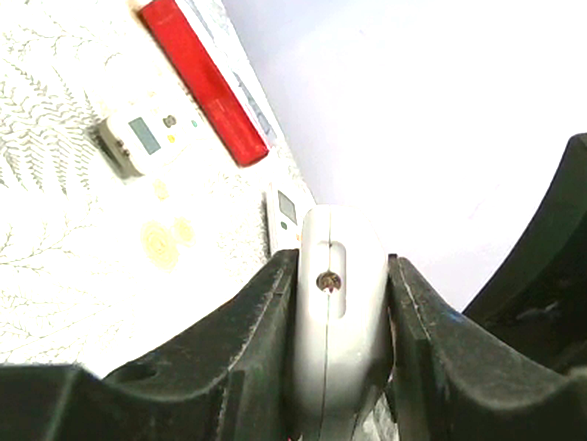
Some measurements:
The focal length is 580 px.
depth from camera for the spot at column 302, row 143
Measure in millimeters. Approximately 840 millimeters
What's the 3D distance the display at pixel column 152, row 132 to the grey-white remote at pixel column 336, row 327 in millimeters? Approximately 373 millimeters
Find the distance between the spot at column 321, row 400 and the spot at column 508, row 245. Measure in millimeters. Approximately 695 millimeters
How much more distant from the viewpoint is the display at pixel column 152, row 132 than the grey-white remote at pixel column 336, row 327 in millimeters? Approximately 343 millimeters
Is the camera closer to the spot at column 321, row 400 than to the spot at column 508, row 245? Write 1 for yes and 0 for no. 1
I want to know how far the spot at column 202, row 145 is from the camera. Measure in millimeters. Approximately 575 millimeters
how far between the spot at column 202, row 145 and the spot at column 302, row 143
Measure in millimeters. Approximately 287 millimeters
